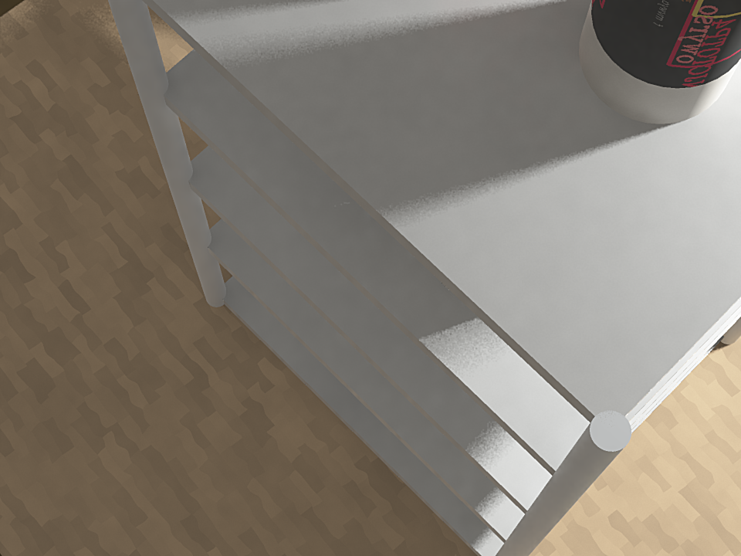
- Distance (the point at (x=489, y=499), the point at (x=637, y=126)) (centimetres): 42.3
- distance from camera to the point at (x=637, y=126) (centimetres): 70.2
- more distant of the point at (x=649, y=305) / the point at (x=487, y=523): point at (x=487, y=523)
